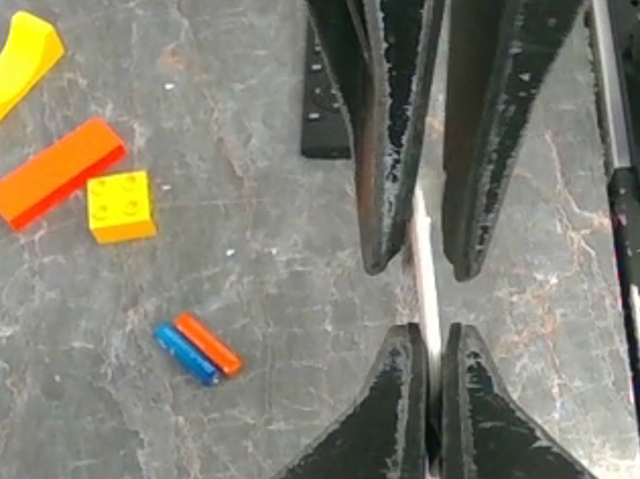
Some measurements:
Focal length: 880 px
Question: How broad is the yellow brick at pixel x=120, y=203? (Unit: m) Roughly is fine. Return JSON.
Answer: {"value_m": 0.03}

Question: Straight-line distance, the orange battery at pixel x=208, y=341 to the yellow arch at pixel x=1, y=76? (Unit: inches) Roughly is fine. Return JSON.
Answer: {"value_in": 8}

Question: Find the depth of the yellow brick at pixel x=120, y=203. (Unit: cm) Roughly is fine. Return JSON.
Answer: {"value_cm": 48}

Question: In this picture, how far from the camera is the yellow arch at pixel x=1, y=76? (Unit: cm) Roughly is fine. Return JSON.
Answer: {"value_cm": 52}

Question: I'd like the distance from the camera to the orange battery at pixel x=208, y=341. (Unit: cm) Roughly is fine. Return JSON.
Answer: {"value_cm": 45}

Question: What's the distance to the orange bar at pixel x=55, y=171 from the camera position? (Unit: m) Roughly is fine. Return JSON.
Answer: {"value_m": 0.49}

